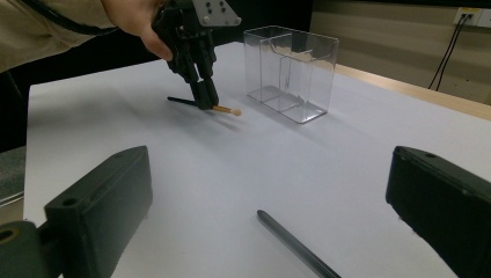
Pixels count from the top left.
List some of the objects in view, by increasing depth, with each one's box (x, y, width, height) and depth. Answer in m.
- dark gray pen: [257, 210, 83, 68]; 0.178 m
- clear plastic organizer: [244, 25, 95, 98]; 0.311 m

